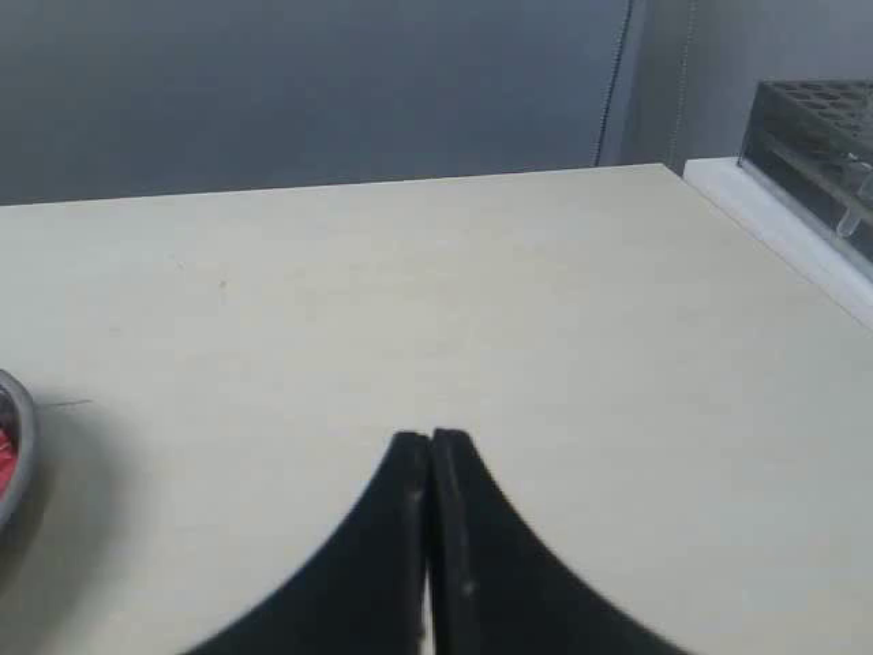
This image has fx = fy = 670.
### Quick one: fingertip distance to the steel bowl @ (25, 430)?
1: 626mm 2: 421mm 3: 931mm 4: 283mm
4

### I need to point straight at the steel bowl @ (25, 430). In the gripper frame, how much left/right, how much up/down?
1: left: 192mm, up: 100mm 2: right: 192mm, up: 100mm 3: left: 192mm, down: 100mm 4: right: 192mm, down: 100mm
3

